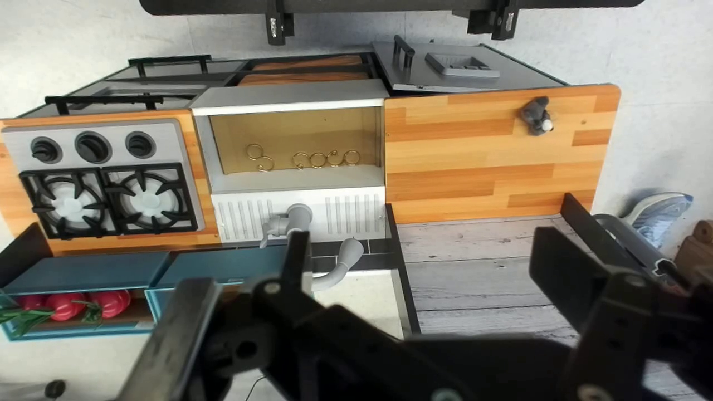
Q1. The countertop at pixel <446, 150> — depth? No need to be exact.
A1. 772 mm

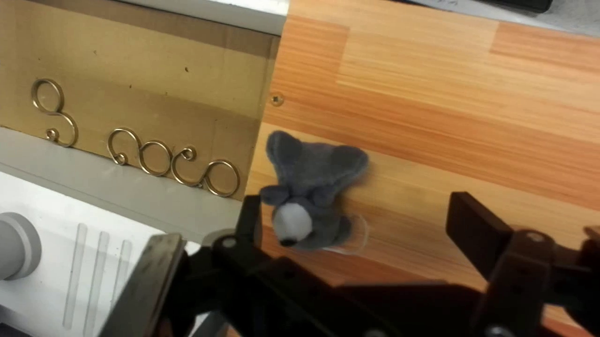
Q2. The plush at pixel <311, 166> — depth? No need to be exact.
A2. 181 mm

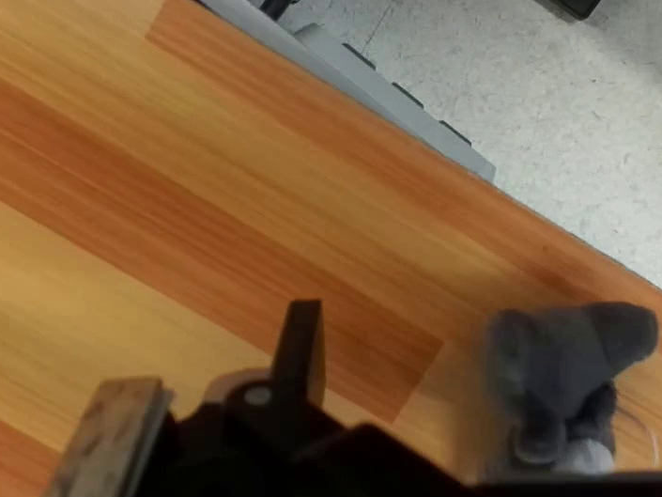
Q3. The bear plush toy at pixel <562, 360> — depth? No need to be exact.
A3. 183 mm

